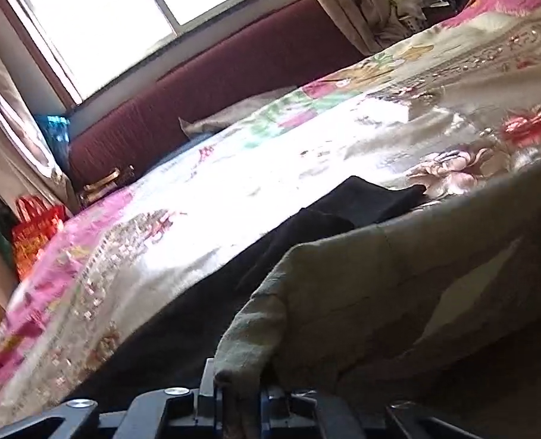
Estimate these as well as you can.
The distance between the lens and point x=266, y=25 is 84.4 in.
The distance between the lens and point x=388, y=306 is 6.7 in.
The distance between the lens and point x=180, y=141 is 86.5 in.
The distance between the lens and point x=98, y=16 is 87.8 in.
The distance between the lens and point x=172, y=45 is 88.5 in.
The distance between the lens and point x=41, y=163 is 82.4 in.
